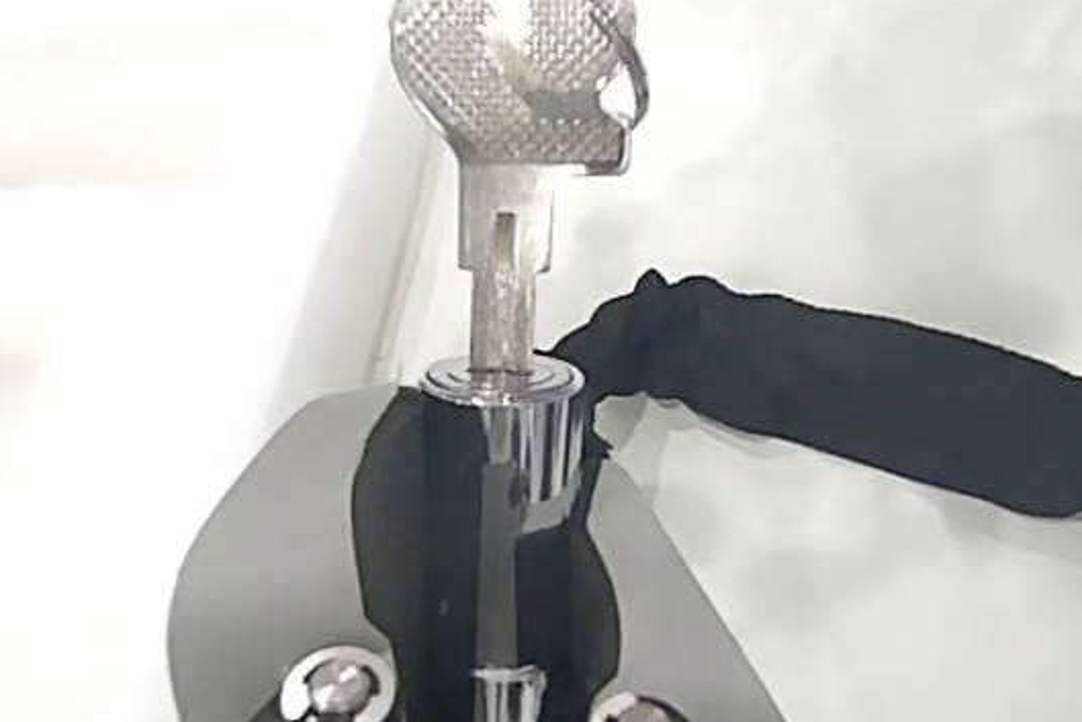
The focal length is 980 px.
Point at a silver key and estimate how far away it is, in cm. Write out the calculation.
Pixel: (512, 29)
Opposite edges: (442, 133), (646, 100)
Size in the image = √((646 − 442)² + (133 − 100)²) = 207 px
True size ≈ 2.0 cm
Depth = focal length × true size / size in the image = 980 × 2.0 / 207 = 9.5 cm
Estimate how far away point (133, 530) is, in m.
0.22
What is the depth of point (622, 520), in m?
0.11
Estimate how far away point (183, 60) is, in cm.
29.2
